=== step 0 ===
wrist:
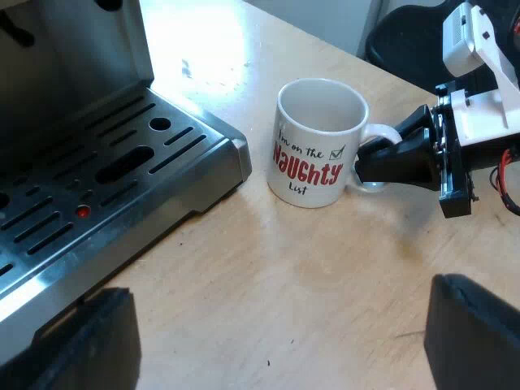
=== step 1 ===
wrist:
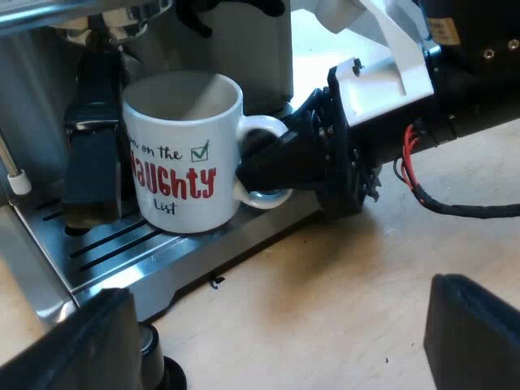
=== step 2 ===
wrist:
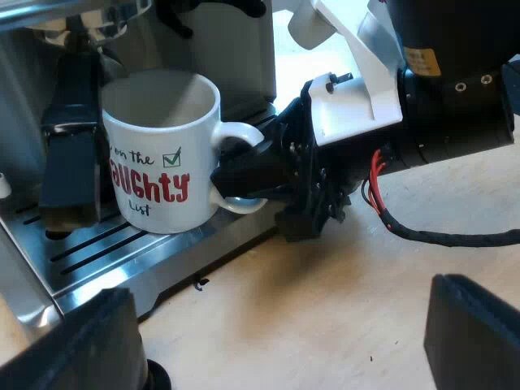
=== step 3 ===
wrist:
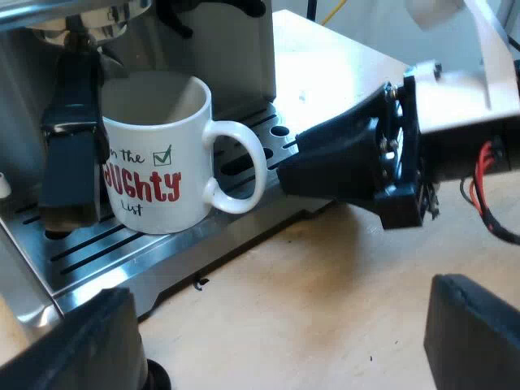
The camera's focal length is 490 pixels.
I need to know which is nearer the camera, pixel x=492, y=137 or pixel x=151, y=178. Pixel x=492, y=137
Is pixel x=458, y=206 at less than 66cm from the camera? Yes
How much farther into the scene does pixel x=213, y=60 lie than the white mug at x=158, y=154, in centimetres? Approx. 13.2cm
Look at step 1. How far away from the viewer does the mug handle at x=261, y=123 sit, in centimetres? Approx. 32.9cm
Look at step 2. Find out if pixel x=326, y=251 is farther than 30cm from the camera Yes
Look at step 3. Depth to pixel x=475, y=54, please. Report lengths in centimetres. Approx. 130.7cm
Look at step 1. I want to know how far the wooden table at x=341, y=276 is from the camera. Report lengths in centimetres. Approx. 41.7cm
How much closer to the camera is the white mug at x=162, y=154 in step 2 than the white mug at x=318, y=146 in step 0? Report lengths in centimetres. 9.0cm
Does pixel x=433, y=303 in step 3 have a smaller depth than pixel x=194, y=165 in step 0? Yes
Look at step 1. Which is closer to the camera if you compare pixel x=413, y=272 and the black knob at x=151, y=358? The black knob at x=151, y=358
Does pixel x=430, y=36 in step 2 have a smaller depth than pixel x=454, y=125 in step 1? Yes
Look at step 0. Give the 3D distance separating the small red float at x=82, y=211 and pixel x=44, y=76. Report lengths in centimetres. Approx. 11.3cm
